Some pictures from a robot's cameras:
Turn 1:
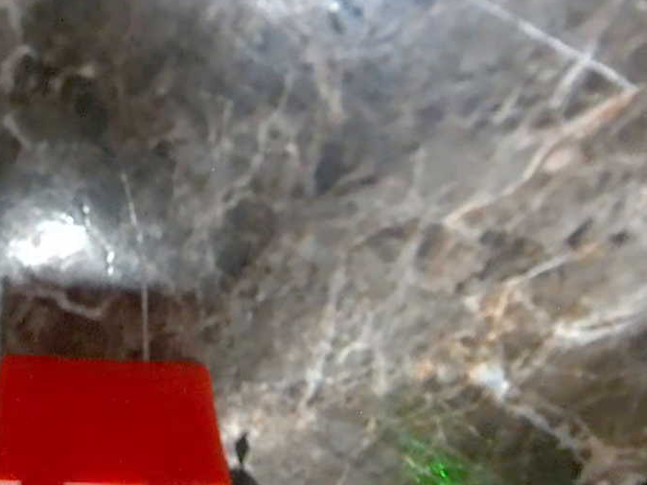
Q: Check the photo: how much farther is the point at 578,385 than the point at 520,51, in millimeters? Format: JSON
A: {"result_mm": 44}
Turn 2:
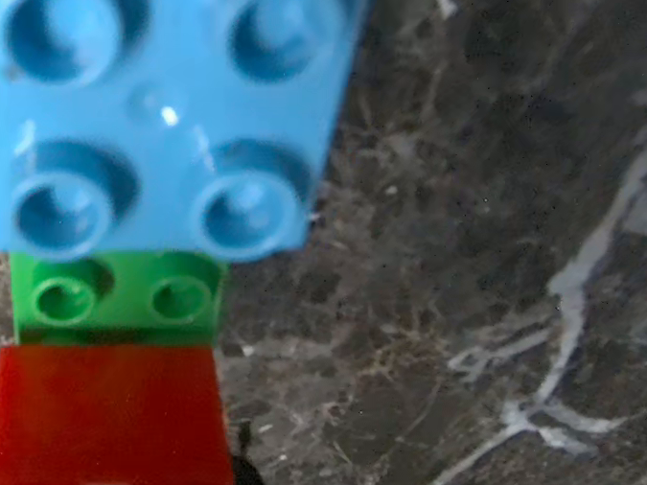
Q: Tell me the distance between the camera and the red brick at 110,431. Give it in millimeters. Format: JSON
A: {"result_mm": 85}
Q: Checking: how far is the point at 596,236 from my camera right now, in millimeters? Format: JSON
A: {"result_mm": 145}
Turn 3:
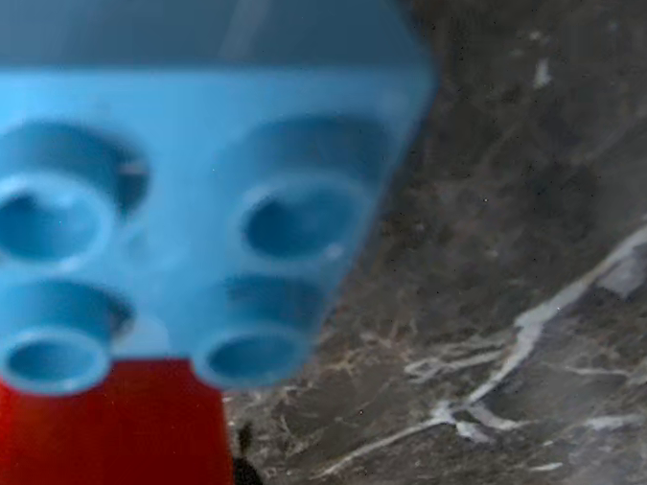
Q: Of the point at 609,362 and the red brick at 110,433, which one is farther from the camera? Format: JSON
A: {"result": "point at 609,362"}
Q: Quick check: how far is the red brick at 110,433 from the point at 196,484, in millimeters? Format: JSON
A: {"result_mm": 12}
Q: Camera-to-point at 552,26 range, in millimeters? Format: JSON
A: {"result_mm": 97}
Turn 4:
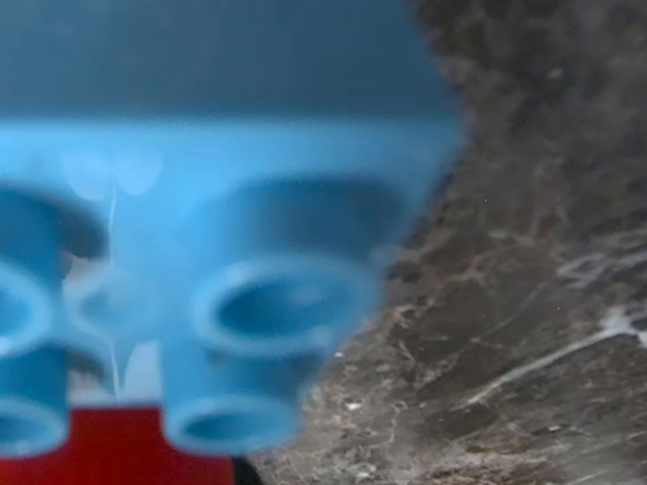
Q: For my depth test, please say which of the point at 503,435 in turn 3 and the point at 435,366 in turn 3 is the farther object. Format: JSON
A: {"result": "point at 503,435 in turn 3"}
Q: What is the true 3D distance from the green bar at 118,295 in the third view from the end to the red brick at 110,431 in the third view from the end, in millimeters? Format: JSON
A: {"result_mm": 16}
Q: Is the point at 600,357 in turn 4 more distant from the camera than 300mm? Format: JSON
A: {"result": false}
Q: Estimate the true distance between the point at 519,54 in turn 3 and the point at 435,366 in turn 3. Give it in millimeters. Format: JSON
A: {"result_mm": 88}
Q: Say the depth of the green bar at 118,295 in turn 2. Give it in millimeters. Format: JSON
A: {"result_mm": 89}
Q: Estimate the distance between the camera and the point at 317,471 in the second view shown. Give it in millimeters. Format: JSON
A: {"result_mm": 182}
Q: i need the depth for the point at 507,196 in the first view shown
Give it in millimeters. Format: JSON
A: {"result_mm": 103}
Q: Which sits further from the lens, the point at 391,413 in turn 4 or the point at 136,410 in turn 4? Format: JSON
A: {"result": "point at 391,413 in turn 4"}
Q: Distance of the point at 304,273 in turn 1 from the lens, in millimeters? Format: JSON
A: {"result_mm": 100}
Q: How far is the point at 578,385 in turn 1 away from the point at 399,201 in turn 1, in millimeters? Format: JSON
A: {"result_mm": 53}
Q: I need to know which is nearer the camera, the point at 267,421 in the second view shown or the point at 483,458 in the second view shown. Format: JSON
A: {"result": "point at 267,421 in the second view shown"}
